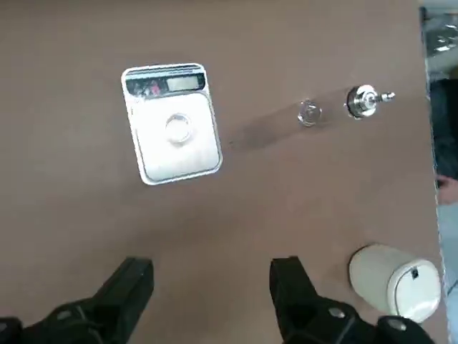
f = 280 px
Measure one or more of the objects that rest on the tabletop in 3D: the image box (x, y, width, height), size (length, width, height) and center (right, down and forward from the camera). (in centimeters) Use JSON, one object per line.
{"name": "silver digital scale", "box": [122, 64, 101, 121], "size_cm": [20.3, 14.7, 3.1], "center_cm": [-10.0, -8.9, 50.2]}

